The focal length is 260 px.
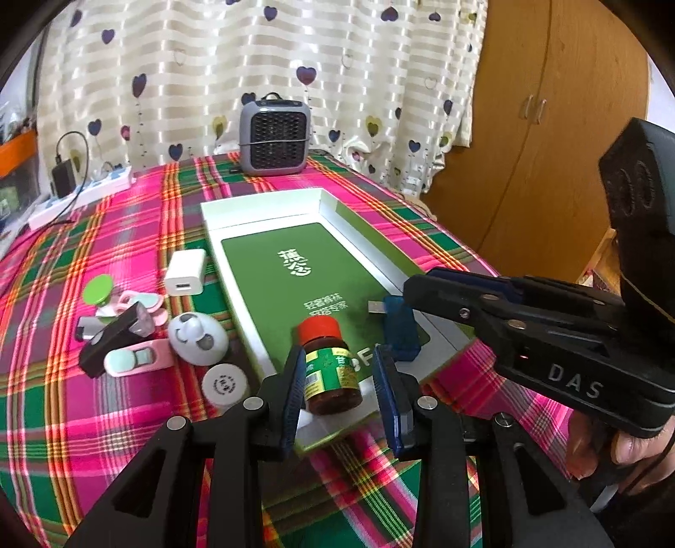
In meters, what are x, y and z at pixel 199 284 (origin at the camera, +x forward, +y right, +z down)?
(0.189, -0.110, -0.002)

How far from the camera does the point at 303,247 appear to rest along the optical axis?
25.8 cm

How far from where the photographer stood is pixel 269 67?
0.484 meters

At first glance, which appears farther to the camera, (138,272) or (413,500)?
(138,272)

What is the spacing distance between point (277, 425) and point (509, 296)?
12.4 cm

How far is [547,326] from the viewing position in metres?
0.067

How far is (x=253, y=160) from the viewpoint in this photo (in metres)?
0.366

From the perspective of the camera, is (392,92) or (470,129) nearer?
(392,92)

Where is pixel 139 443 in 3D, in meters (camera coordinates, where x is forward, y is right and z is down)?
(0.100, -0.118, 0.094)

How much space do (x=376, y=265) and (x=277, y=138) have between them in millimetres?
277

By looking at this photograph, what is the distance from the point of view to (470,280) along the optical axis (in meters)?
0.130

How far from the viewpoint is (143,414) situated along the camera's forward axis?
11.5 centimetres

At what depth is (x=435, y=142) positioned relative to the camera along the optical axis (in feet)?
2.692

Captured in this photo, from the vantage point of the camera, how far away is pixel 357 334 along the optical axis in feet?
0.621

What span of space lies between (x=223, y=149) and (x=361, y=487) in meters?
0.745

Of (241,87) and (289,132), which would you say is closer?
(289,132)

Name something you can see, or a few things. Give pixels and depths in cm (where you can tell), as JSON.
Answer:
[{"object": "brown bottle", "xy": [333, 375], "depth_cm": 12.9}, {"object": "green disc", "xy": [97, 289]}, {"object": "white cap", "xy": [224, 384], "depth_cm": 12.9}, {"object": "white charger", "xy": [186, 272], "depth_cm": 18.4}, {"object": "white-rimmed tray", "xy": [262, 202], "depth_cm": 26.9}, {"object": "grey heater", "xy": [274, 135], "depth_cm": 35.4}]

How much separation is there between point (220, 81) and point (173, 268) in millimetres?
600
